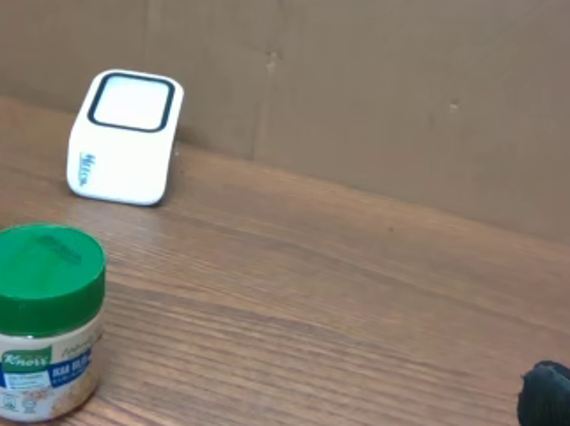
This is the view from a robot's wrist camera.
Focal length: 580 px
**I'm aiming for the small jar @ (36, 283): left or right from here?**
Easy: left.

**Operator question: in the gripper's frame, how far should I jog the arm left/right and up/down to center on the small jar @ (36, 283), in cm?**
Go 9.8 cm left and 8.4 cm down.

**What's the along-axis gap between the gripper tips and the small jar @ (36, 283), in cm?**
Approximately 14.9 cm.

